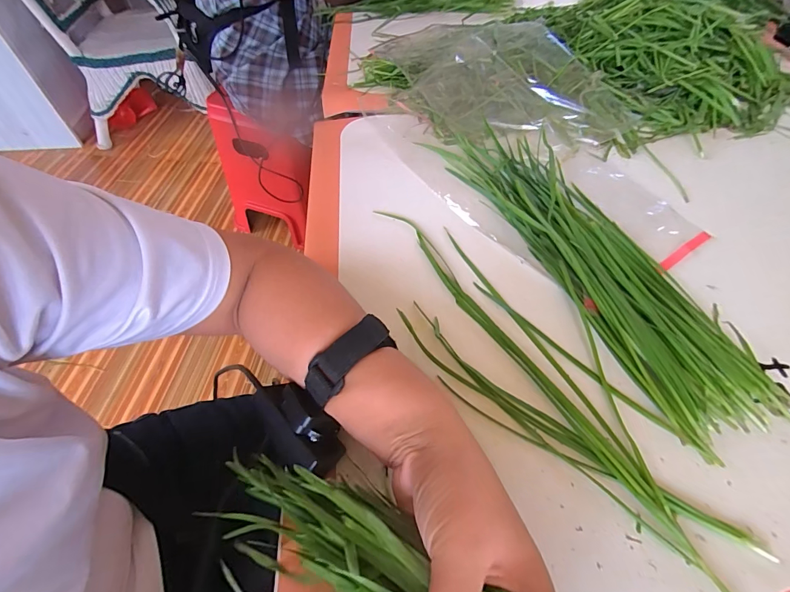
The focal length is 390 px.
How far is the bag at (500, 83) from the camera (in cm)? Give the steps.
Endpoints: (395, 97), (627, 110)
Actual size ≈ 33.1 cm
Size in pixels = √((627 - 395)² + (110 - 97)²) = 232 px
Distance = focal length × actual size / size in pixels = 390 × 33.1 / 232 = 55.6 cm
